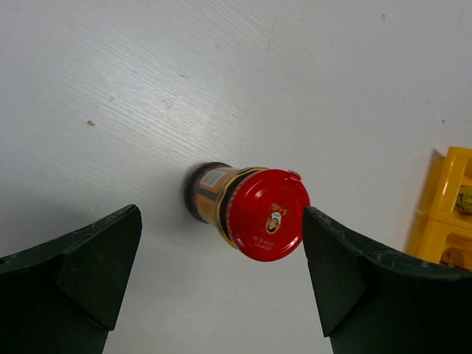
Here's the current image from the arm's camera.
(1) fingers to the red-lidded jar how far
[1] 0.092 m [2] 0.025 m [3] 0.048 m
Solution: [3] 0.048 m
